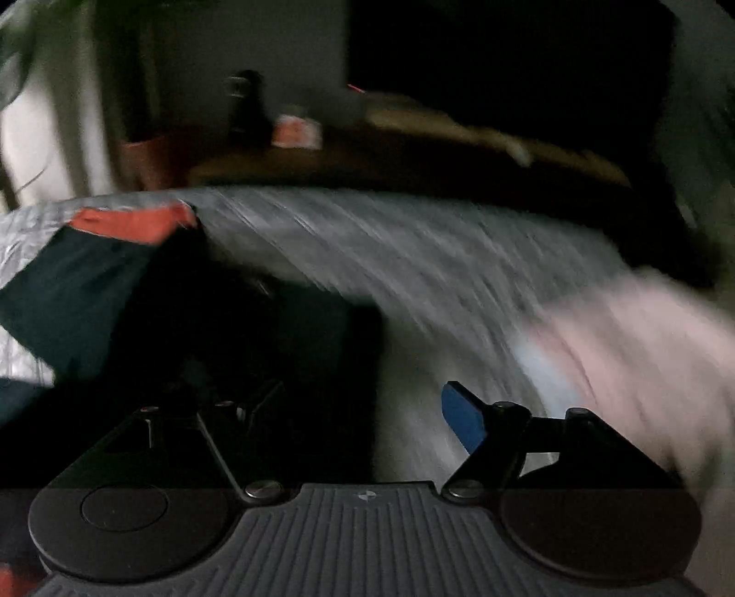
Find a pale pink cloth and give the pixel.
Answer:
(643, 331)

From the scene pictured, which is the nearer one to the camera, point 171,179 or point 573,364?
point 573,364

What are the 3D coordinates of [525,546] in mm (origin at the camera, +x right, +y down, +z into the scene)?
(25, 37, 41)

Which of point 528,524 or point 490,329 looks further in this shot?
point 490,329

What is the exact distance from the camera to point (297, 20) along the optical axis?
26.39 inches

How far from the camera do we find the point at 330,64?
2.511ft

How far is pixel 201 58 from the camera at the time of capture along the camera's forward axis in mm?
730

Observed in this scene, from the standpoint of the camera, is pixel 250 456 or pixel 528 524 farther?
pixel 250 456

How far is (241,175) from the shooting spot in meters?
0.644

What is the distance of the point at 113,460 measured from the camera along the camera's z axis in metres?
0.055

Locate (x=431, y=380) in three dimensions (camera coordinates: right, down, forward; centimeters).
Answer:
(4.8, 5.5, 27.0)

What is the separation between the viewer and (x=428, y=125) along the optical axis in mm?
577

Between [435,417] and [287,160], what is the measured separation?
2.126ft

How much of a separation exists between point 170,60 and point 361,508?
1230mm

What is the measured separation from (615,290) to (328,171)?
56.2cm

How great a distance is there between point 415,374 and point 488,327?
0.307 ft

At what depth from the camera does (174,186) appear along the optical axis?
0.707m

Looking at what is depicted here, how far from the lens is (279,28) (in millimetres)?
687
